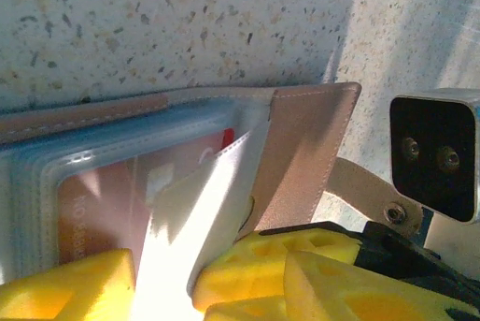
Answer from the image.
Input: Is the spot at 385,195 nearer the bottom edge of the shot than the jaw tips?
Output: No
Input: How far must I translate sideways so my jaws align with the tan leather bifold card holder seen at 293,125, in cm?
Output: Right: 3.2 cm
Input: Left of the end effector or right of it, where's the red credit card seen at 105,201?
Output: Left
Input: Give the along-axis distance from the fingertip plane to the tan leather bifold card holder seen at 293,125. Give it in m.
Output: About 0.059 m
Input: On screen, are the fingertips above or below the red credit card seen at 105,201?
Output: Below
